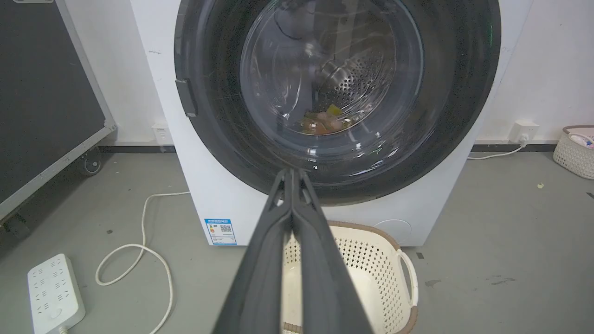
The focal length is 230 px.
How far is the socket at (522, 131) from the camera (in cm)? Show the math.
Actual span ≈ 11.4 cm
Endpoints: (517, 143), (529, 120)
Span in pixels = sqrt((529 - 517)^2 + (143 - 120)^2) = 26 px
Distance from the camera = focal length * actual span / span in pixels = 230 * 11.4 / 26 = 100.8 cm
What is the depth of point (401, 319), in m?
0.408
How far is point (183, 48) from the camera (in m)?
0.336
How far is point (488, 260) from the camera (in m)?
0.625
